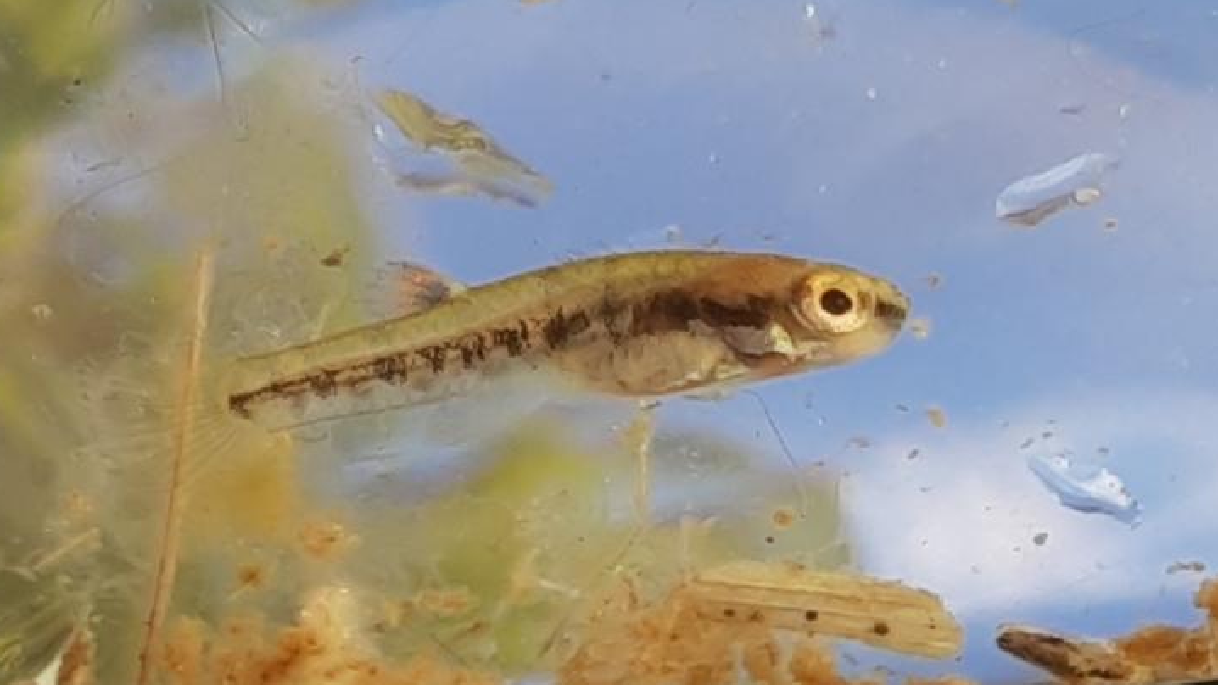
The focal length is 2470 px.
[request] What's the as-the-crow-flies distance from the white debris fleck at (1084, 485) to the small fish at (587, 333)?
[reply] 0.6 in
[request] What's the as-the-crow-flies distance from the spot at (1067, 385) to the thin stick at (173, 507)?
[reply] 1.0 in
[request] What's the as-the-crow-flies distance from the floating debris at (828, 606) to the spot at (472, 206)?
[reply] 0.6 in
[request] What's the as-the-crow-flies distance from the spot at (217, 368) to the spot at (998, 560)?
[reply] 0.9 in
[request] Estimate how far from the lens the spot at (1067, 385) is.
[reply] 2.7 in
[request] How far is the small fish at (587, 333) from me, looking through this camera?
[reply] 2.6 in
[request] The white debris fleck at (1084, 485) — depth?
[reply] 2.7 in
[request] How far does the spot at (472, 206) lie from the point of view of this shot?
[reply] 2.7 in
